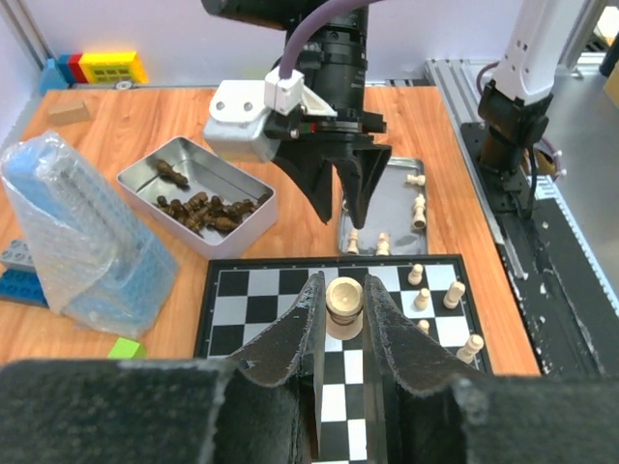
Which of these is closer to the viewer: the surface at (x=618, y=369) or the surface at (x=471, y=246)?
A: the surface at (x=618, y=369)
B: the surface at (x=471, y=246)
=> A
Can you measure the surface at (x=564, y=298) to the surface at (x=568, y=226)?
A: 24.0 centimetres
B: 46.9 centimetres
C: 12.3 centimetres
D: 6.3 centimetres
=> C
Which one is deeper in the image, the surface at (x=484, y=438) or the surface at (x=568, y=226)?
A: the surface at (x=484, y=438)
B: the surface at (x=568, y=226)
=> B
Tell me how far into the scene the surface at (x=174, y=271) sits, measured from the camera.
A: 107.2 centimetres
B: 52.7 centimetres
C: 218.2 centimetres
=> B
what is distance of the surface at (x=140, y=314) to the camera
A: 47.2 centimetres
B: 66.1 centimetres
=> A
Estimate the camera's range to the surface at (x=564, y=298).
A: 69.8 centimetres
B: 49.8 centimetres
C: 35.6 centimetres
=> B
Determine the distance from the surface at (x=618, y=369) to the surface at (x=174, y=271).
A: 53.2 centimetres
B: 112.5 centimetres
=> A
